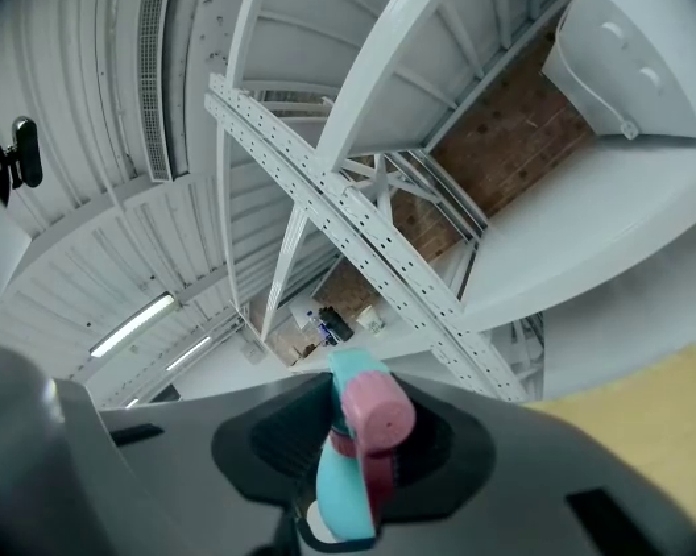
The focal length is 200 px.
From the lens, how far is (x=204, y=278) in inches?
113.63

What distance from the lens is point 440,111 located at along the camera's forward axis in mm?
532

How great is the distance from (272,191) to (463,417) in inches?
45.71

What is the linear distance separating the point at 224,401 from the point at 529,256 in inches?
18.06

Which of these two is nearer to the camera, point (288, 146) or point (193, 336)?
point (288, 146)

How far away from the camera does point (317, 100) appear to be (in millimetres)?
823

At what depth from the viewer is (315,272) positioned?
1.306 metres

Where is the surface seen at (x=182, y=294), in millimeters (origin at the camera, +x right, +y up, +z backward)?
(-2592, -261, -2611)

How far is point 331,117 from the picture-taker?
289mm

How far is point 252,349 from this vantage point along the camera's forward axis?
575.8cm

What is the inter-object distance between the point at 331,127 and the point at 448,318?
42.1 cm

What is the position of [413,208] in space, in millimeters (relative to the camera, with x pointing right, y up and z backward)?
(335, 357, -961)

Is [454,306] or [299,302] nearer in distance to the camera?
[454,306]

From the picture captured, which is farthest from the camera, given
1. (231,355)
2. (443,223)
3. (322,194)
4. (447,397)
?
(231,355)

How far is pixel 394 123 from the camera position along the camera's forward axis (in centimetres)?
42.2

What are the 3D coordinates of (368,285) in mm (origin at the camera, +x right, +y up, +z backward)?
(154, -55, -1490)

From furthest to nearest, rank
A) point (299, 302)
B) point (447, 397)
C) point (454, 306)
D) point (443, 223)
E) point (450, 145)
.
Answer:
point (299, 302) > point (443, 223) > point (450, 145) > point (454, 306) > point (447, 397)

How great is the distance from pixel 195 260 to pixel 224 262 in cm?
70.2

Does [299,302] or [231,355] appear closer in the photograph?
[299,302]

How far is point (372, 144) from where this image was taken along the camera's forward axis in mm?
436

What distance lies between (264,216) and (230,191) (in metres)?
0.374

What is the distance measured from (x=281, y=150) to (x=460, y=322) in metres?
0.538

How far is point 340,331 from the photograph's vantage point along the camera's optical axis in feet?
3.170
